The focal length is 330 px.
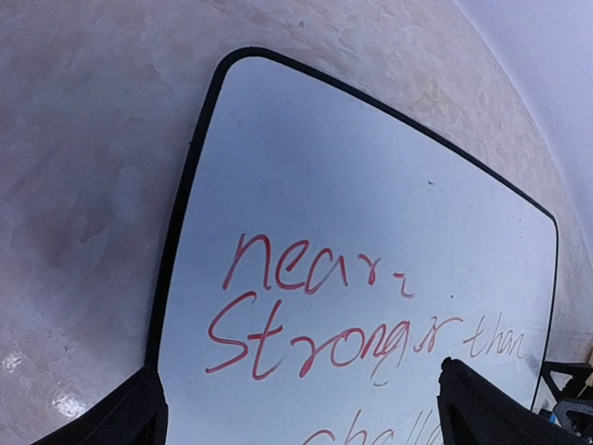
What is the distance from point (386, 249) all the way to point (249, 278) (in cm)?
8.6

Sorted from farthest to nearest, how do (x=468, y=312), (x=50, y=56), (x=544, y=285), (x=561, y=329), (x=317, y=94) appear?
(x=561, y=329) → (x=544, y=285) → (x=468, y=312) → (x=317, y=94) → (x=50, y=56)

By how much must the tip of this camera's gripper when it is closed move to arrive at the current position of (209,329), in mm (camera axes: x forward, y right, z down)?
(49, -42, -1)

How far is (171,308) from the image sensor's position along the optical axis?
0.450ft

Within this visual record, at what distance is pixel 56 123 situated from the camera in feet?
0.394

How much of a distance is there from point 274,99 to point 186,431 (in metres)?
0.178

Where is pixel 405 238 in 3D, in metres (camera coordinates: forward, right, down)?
(0.199, 0.068, 0.010)

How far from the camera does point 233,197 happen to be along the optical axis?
0.507ft

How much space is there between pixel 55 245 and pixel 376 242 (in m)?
0.170

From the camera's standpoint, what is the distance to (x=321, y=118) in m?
0.180

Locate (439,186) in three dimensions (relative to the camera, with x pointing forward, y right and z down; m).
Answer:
(0.219, 0.102, -0.026)

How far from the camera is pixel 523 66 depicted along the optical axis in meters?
0.308

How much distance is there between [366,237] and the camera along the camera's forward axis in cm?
18.6

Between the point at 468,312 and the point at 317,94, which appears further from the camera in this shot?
the point at 468,312

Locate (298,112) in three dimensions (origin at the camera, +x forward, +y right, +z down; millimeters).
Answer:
(174, 1, -61)

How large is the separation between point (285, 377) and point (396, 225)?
0.110 m

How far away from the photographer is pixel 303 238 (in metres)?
0.168

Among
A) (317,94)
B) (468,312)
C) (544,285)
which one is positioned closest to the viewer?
(317,94)

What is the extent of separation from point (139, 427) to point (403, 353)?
6.50 inches

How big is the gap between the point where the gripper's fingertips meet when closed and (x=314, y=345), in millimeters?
73

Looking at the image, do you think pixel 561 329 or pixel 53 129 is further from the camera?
pixel 561 329

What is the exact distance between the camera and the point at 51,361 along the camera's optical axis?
0.110 metres

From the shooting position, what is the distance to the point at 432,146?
0.220 meters

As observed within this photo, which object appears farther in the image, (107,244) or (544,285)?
(544,285)

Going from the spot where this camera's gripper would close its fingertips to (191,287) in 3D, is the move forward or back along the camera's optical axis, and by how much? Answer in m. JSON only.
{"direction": "forward", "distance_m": 0.048}

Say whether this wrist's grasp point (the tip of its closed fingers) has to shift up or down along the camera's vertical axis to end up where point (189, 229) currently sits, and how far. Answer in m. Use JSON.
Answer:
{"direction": "up", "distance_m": 0.048}

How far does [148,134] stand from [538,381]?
47.6 cm
